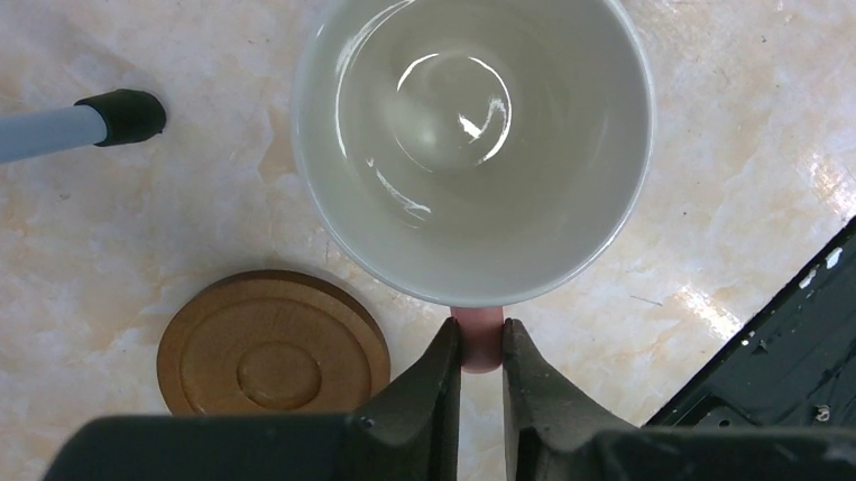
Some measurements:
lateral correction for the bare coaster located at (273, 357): left
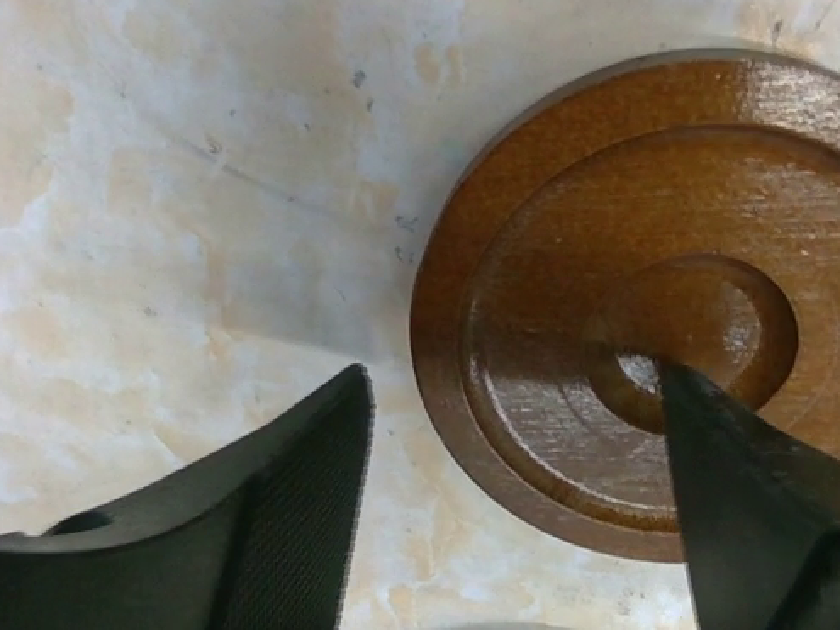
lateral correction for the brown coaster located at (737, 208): right
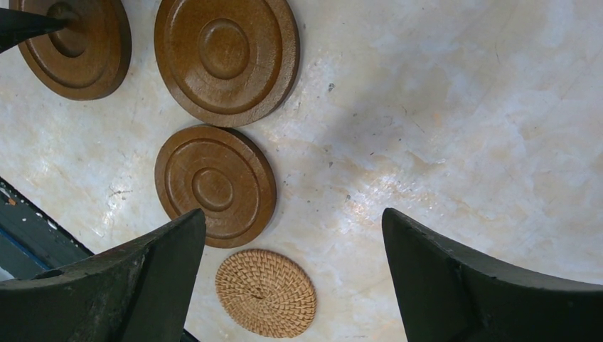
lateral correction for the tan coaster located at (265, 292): left
